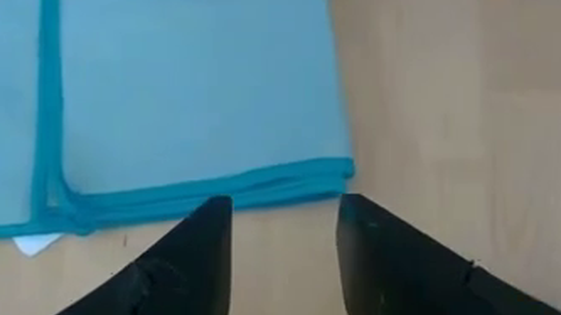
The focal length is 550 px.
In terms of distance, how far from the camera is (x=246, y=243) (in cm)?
24.8

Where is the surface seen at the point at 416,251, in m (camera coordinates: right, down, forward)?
(0.019, 0.013, 0.080)

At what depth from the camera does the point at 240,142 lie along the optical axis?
0.257 m

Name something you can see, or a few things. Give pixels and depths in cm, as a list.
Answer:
- blue towel (150, 36): 26.7 cm

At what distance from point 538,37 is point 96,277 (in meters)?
0.235

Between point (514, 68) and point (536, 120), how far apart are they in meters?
0.026

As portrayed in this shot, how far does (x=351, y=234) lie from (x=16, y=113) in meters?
0.219

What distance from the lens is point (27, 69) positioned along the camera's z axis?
0.265 metres

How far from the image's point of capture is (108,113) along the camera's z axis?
10.24 inches

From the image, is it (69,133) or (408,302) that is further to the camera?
(69,133)

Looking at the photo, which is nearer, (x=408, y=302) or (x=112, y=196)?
(x=408, y=302)

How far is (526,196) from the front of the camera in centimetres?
25.1

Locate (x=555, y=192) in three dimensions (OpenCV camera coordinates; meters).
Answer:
(0.121, 0.015, 0.251)

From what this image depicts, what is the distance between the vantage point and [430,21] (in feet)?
0.878

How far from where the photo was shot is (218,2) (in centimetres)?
27.1

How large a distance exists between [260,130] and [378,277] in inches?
6.94

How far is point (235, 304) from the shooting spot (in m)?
0.243
